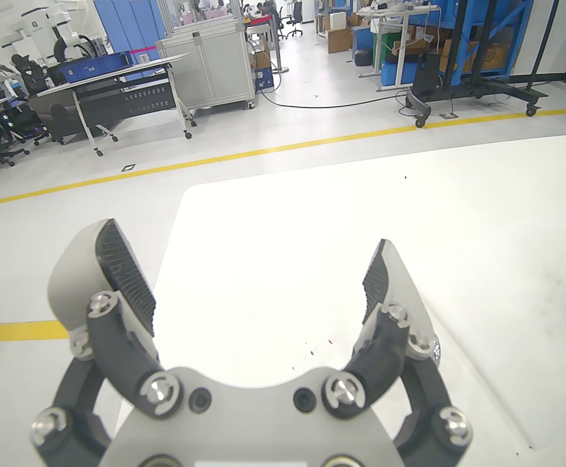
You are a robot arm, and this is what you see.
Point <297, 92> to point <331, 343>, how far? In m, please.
About 3.31 metres apart.
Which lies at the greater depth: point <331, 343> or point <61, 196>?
Point <61, 196> sits farther back.
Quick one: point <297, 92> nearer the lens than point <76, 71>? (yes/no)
No
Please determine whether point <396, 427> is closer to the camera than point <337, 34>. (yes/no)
Yes
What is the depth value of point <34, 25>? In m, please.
1.97 metres or so.
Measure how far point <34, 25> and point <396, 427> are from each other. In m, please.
That's roughly 3.84 metres.
